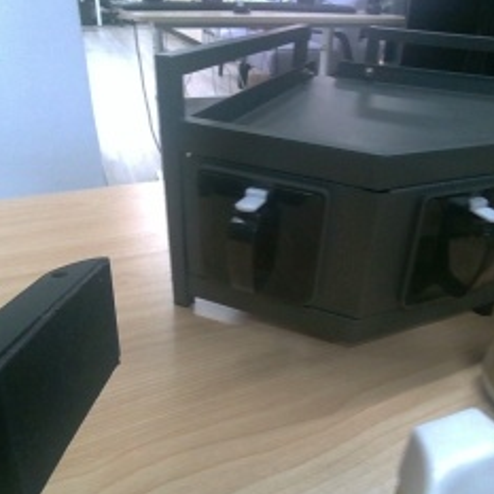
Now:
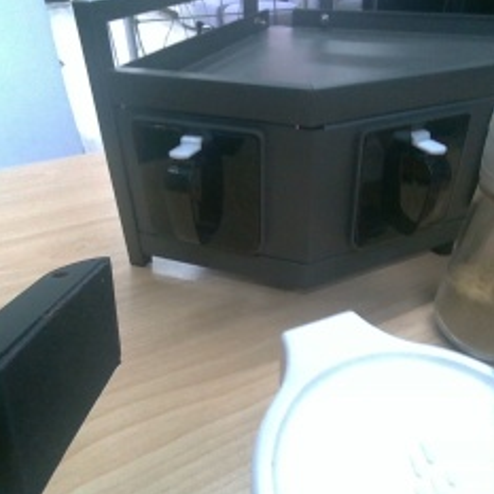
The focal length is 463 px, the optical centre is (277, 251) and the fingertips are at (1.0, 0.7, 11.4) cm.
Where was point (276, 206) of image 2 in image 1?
[332, 261]
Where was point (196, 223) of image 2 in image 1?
[254, 273]
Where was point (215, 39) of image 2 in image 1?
[270, 89]
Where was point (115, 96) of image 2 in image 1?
[183, 145]
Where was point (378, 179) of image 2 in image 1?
[433, 242]
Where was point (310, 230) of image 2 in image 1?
[365, 286]
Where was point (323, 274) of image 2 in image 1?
[370, 329]
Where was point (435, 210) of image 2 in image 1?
[488, 275]
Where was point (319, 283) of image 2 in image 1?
[364, 337]
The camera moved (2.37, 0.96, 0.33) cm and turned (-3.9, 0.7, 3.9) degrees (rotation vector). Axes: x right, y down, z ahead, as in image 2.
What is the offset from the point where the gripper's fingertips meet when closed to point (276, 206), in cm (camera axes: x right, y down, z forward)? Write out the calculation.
Match in image 1: (332, 261)
Lens distortion: small
Without the rotation = (332, 261) rotated by (3.9, -0.7, -3.9) degrees = (326, 226)
Parallax in x = 326 − 276 = 50 px
Pixels from centre = 326 − 277 = 49 px
Depth = (focal length × move right − pixels from centre × move ahead) ÷ parallax = (463 × 2.37 − 49 × 0.33) ÷ 50 = (1097.31 − 16.17) ÷ 50 = 1081.14 ÷ 50 = 21.6 cm
Right of the camera = (x − centre x) × depth ÷ focal length = (276 − 277) × 21.6 ÷ 463 = 0.0 cm
Down from the camera = (y − centre y) × depth ÷ focal length = (206 − 251) × 21.6 ÷ 463 = -2.1 cm
From the fingertips = (right, down, depth) − fingertips = (0.0, -2.1, 21.6) − (1.0, 0.7, 11.4) = (-1.0, -2.8, 10.2) cm
Is that point where the fingertips would close? no
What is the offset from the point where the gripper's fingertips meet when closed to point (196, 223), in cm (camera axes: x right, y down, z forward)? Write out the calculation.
Match in image 1: (254, 273)
Lens distortion: small
Without the rotation = (254, 273) rotated by (3.9, -0.7, -3.9) degrees = (249, 243)
Parallax in x = 249 − 196 = 53 px
Pixels from centre = 249 − 277 = -28 px
Depth = (focal length × move right − pixels from centre × move ahead) ÷ parallax = (463 × 2.37 − (-28) × 0.33) ÷ 53 = (1097.31 − (-9.24)) ÷ 53 = 1106.55 ÷ 53 = 20.9 cm
Right of the camera = (x − centre x) × depth ÷ focal length = (196 − 277) × 20.9 ÷ 463 = -3.7 cm
Down from the camera = (y − centre y) × depth ÷ focal length = (223 − 251) × 20.9 ÷ 463 = -1.3 cm
From the fingertips = (right, down, depth) − fingertips = (-3.7, -1.3, 20.9) − (1.0, 0.7, 11.4) = (-4.7, -2.0, 9.5) cm
Is that point where the fingertips would close? no
